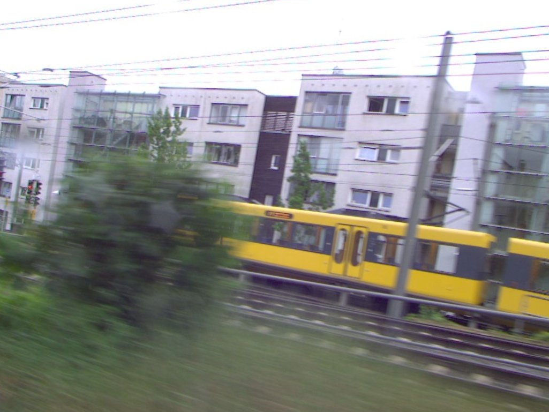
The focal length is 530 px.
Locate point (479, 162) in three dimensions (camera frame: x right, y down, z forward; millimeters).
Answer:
(10727, -2184, 27975)

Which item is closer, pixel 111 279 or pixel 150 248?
pixel 150 248

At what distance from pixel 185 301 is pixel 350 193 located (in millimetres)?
28583

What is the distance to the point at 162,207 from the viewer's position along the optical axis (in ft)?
12.8

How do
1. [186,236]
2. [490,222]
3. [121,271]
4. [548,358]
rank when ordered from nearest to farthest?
[121,271]
[186,236]
[548,358]
[490,222]

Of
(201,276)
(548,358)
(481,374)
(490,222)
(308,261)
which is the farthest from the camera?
(490,222)

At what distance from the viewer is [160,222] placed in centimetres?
426

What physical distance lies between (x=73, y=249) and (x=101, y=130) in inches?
1728

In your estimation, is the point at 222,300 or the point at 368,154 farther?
the point at 368,154

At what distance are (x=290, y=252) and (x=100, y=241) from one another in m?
19.3

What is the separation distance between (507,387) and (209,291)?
5.33m

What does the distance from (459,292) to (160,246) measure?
56.8 feet

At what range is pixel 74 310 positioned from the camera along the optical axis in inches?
153

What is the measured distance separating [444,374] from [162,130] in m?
36.2

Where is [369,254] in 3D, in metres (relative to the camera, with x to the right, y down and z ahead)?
(3.83, 1.89, 21.33)

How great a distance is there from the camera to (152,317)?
429 centimetres

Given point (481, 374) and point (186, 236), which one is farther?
point (481, 374)

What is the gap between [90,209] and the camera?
14.6 feet

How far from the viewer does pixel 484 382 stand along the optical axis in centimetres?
748

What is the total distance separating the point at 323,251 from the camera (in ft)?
73.5

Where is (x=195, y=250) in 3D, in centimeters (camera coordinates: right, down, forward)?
(-65, 35, 427)

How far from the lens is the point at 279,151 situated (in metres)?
36.7

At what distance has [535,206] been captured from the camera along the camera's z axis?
26.7 metres
